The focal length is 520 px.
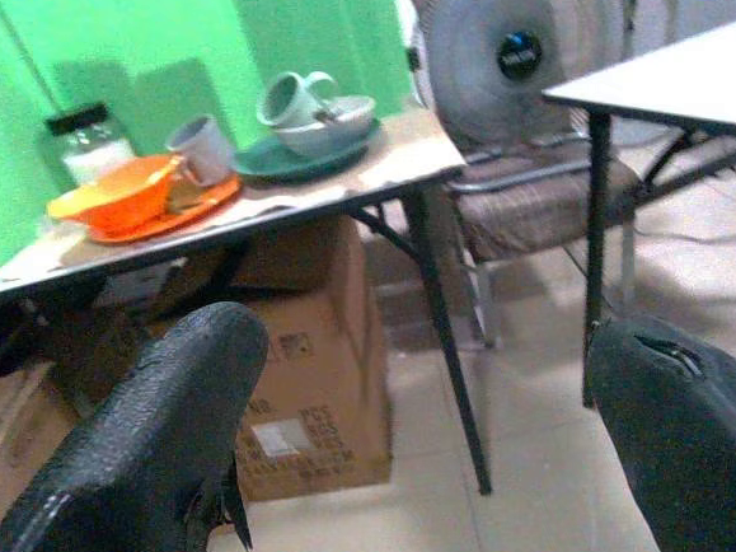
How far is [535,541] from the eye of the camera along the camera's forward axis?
848mm

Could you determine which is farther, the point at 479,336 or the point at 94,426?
the point at 479,336

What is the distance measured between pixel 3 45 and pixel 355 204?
2.148ft

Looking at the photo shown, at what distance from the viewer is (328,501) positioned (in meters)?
1.023

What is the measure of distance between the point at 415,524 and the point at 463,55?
3.036 ft

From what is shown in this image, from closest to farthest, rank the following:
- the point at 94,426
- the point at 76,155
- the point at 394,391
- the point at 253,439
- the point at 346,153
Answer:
the point at 94,426 < the point at 346,153 < the point at 76,155 < the point at 253,439 < the point at 394,391

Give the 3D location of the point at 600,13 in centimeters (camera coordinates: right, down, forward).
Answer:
(46.7, -52.8, 103.1)

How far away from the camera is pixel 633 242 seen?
1.115 m

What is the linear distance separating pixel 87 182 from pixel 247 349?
89.0cm

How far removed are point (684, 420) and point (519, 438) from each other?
103.5 cm

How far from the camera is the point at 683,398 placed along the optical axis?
0.070m

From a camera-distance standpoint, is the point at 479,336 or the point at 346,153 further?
the point at 479,336

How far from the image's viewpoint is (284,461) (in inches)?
39.70

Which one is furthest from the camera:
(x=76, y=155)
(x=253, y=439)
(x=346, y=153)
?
(x=253, y=439)

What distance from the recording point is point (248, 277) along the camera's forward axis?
0.841m

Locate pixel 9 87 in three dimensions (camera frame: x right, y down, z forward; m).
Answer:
(-0.557, -0.294, 0.822)

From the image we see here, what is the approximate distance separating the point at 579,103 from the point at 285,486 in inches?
34.78

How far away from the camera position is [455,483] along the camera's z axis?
38.39 inches

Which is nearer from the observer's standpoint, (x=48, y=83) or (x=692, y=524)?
(x=692, y=524)

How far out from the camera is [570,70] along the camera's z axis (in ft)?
3.469

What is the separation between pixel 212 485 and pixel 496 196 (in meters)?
1.106

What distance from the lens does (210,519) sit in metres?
0.074

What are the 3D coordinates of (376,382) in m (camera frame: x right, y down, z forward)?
(0.018, 0.223, 1.077)
